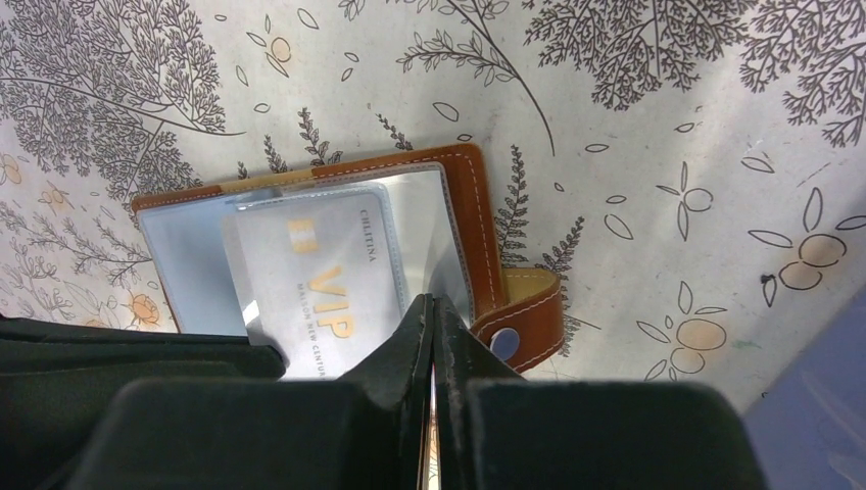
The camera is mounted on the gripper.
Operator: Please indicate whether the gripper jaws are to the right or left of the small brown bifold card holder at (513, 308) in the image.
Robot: Left.
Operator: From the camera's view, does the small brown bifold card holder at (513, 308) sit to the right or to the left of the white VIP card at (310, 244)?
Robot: Right.
